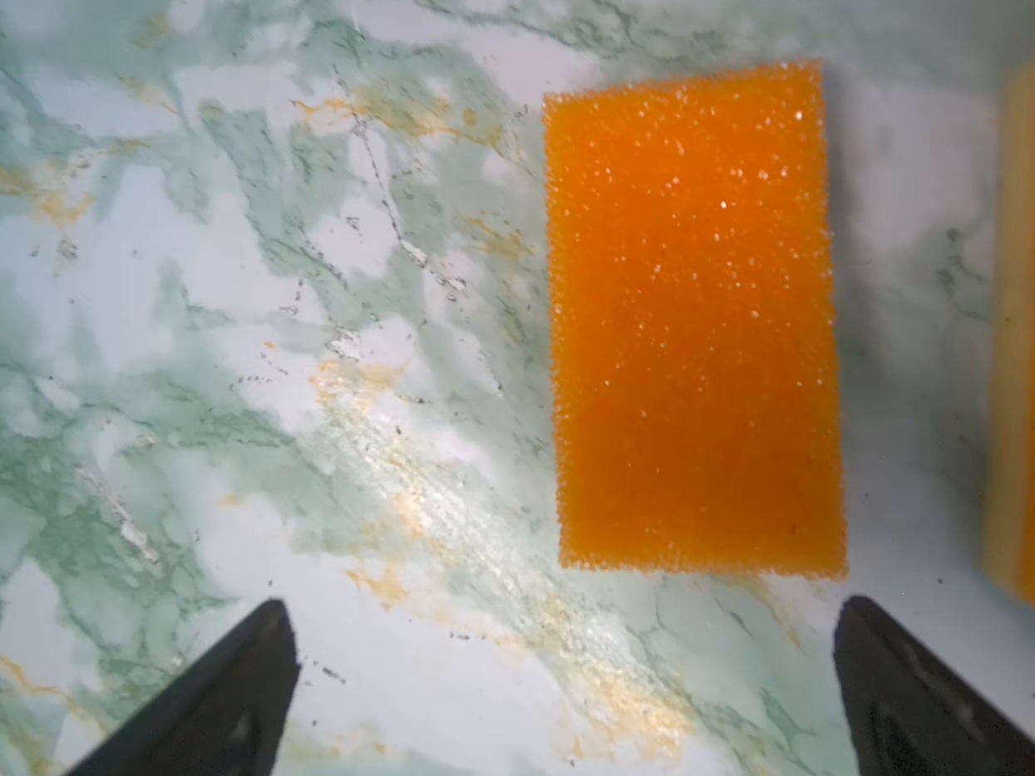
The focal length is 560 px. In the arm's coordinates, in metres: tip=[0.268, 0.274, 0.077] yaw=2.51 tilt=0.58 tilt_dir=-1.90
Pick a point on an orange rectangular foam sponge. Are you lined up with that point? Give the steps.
Orange rectangular foam sponge: pixel (687, 176)
Where the gripper would land: (585, 543)
Offset right in the image ≈ 0.026 m
Offset up in the image ≈ 0.087 m
Image right, in the arm's axes = (cos(yaw), sin(yaw)) = (cos(2.51), sin(2.51)) = (-0.807, 0.590)
Image up, in the arm's axes = (-sin(yaw), cos(yaw)) = (-0.590, -0.807)
Move = offset right × image right + offset up × image up = 0.026 × (-0.807, 0.590) + 0.087 × (-0.590, -0.807) = (-0.072, -0.055) m
Target = tip + move = (0.268, 0.274) + (-0.072, -0.055) = (0.196, 0.219) m
Distance to move = √((-0.072)² + (-0.055)²) = 0.091 m
Lined up (within 0.02 m)? 0.091 ≥ 0.02, so no
